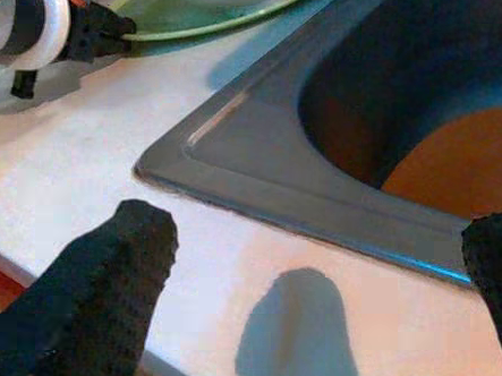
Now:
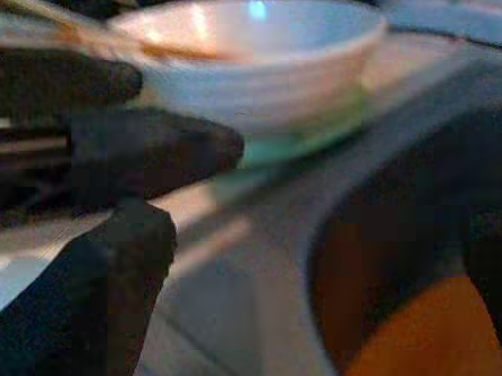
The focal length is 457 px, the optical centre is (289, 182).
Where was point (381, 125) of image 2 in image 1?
[341, 3]
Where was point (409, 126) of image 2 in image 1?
out of view
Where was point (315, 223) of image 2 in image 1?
[299, 84]
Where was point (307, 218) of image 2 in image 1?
[291, 81]
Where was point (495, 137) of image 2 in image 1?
out of view
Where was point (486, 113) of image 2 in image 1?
out of view
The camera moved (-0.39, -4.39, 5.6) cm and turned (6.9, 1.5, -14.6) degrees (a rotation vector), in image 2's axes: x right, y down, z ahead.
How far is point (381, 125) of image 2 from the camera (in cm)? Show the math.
Match in image 1: (341, 3)
Lens distortion: small
Without the rotation = (341, 3) rotated by (-6.9, -1.5, 14.6) degrees = (362, 80)
Parallax in y = 80 − 125 = -45 px
Pixels from centre = 80 − 182 = -102 px
Depth = (focal length × move down − pixels from centre × move ahead) / parallax = (457 × (-4.39) − (-102) × 5.6) / (-45) = (-2006.23 − (-571.2)) / (-45) = -1435.03 / (-45) = 31.9 cm
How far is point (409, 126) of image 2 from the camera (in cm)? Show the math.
Match in image 1: out of view, so can't triangulate
Estimated depth ≈ 32.2 cm
